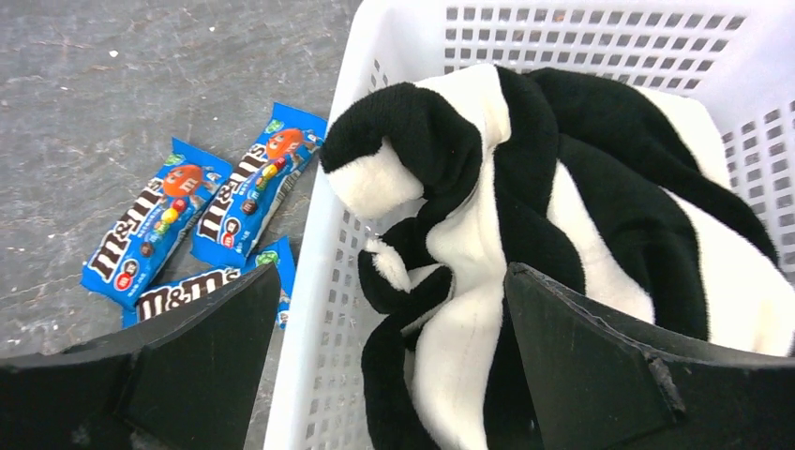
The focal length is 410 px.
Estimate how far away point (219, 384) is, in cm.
9.9
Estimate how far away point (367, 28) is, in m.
0.227
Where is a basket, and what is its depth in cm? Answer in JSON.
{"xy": [705, 51], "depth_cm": 21.8}
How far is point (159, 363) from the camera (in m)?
0.074
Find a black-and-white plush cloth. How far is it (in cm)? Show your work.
Pixel: (562, 164)
Opposite edges: (361, 282), (751, 211)
Apparent size = sqrt((751 - 361)^2 + (282 - 211)^2) = 396 px
True size: about 20.3 cm
Depth = focal length * true size / apparent size = 410 * 20.3 / 396 = 21.0 cm
